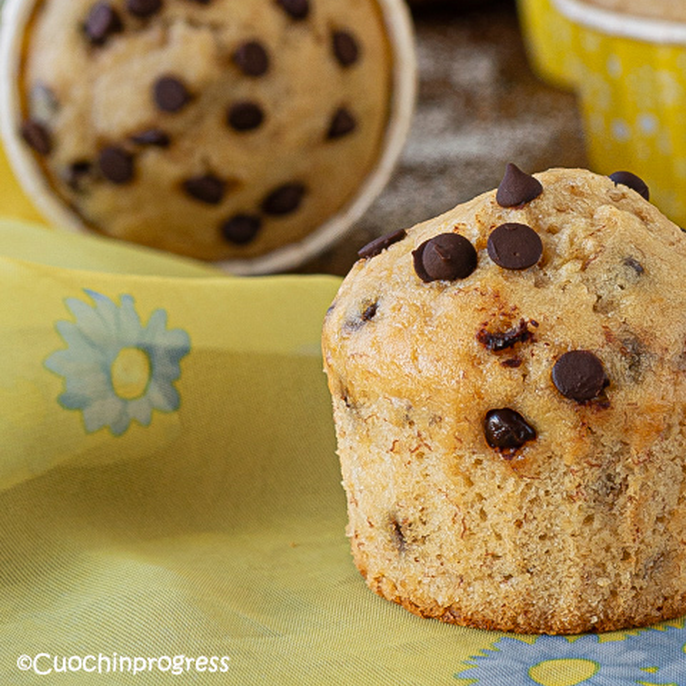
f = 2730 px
1. I'd like the distance from the camera to the muffin top at [550, 322]. Roughly is fine.
It's about 17 in away.
2. What's the depth to the chocolate chip muffin at [550, 406]? Roughly is fine.
16 in, roughly.
3. please estimate depth for the spot at [227, 450]
Roughly is fine.
Roughly 18 in from the viewpoint.
4. Can you tell how far the spot at [319, 476] is from the camera? Roughly is fine.
It's roughly 18 in from the lens.
5. distance from camera to the spot at [392, 455]? Roughly is fine.
Its depth is about 17 in.
6. Need depth of the spot at [425, 365] from the camera. Roughly is fine.
Maybe 17 in.
